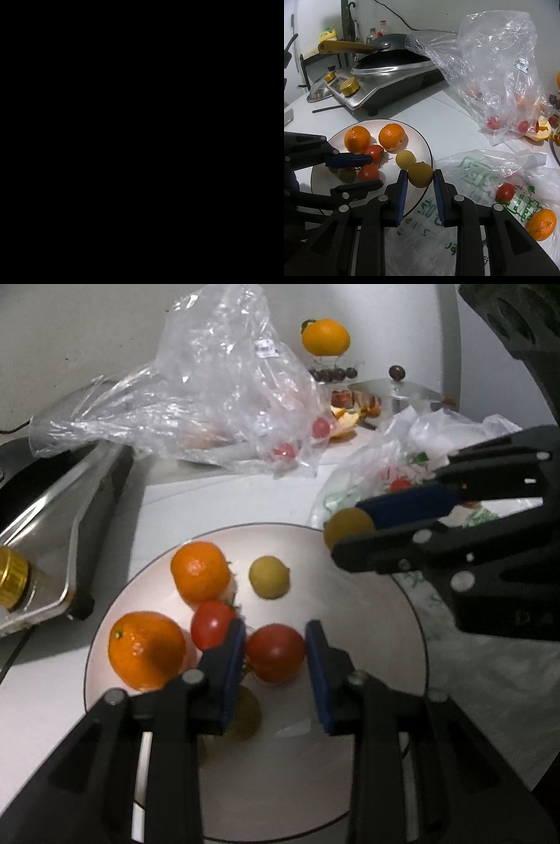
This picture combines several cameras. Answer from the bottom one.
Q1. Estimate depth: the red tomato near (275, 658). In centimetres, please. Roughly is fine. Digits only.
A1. 11

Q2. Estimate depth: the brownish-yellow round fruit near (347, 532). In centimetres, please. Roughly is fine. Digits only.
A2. 12

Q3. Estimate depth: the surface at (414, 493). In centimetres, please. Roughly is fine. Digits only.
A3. 11

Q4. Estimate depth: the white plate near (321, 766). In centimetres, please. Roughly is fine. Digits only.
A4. 9

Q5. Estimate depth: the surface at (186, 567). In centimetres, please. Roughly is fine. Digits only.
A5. 14

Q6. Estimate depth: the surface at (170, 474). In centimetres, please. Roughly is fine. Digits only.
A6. 34

